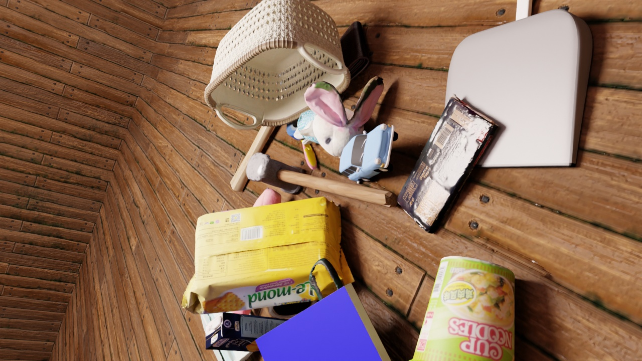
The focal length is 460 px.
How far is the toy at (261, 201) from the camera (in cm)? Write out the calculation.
Endpoints: (270, 188), (236, 313)
Physical size ≈ 23.1 cm
Size in pixels = sqrt((270 - 236)^2 + (313 - 188)^2) = 130 px
Depth = focal length * physical size / size in pixels = 460 * 23.1 / 130 = 81.7 cm
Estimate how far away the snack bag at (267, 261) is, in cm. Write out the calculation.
Endpoints: (180, 305), (353, 279)
Physical size ≈ 25.9 cm
Size in pixels = sqrt((353 - 180)^2 + (305 - 279)^2) = 175 px
Depth = focal length * physical size / size in pixels = 460 * 25.9 / 175 = 68.1 cm
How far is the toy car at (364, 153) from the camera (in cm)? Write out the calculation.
Endpoints: (339, 164), (397, 138)
Physical size ≈ 8.8 cm
Size in pixels = sqrt((397 - 339)^2 + (164 - 138)^2) = 64 px
Depth = focal length * physical size / size in pixels = 460 * 8.8 / 64 = 63.3 cm
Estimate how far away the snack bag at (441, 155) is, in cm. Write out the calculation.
Endpoints: (476, 109), (411, 217)
Physical size ≈ 15.0 cm
Size in pixels = sqrt((476 - 411)^2 + (217 - 109)^2) = 126 px
Depth = focal length * physical size / size in pixels = 460 * 15.0 / 126 = 54.8 cm
